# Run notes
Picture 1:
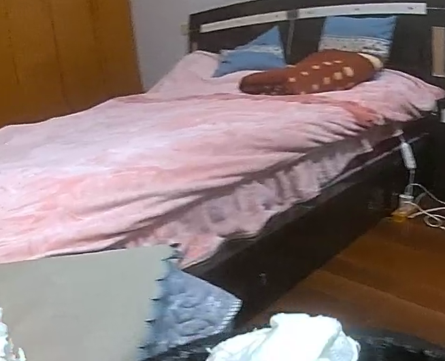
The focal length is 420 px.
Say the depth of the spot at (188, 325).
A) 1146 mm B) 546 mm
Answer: B)
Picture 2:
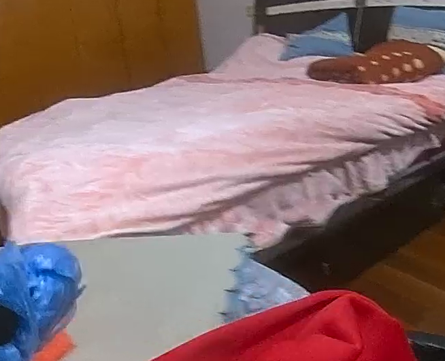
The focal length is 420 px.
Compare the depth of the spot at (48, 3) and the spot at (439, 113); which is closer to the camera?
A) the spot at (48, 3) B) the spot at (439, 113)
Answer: B)
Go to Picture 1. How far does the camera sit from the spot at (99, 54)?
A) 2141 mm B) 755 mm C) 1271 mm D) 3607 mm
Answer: D)
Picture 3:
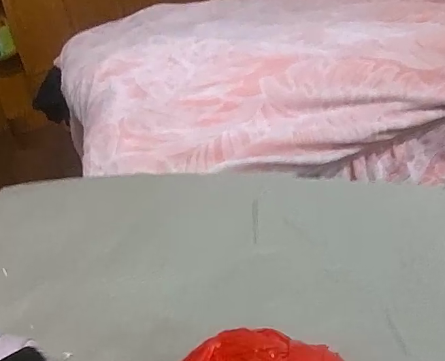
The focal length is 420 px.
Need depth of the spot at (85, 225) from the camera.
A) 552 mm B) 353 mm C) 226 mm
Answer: B)
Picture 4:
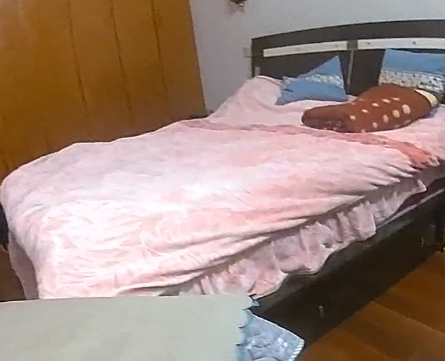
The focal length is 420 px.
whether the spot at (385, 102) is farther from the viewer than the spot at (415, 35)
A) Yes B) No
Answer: B)
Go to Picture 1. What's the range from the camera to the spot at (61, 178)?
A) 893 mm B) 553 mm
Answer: A)
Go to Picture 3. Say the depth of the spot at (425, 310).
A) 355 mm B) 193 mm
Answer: B)
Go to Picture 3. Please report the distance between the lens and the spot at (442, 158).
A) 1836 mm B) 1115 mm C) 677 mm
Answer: C)
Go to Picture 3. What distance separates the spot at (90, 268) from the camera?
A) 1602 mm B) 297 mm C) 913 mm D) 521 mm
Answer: B)
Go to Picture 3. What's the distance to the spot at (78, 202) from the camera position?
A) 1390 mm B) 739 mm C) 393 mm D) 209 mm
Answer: C)
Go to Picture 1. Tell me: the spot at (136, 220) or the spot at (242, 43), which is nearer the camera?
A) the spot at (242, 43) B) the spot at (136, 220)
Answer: B)
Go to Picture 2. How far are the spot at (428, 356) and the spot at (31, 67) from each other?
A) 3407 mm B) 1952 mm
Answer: A)
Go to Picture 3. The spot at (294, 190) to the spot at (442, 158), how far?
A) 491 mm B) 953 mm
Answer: A)
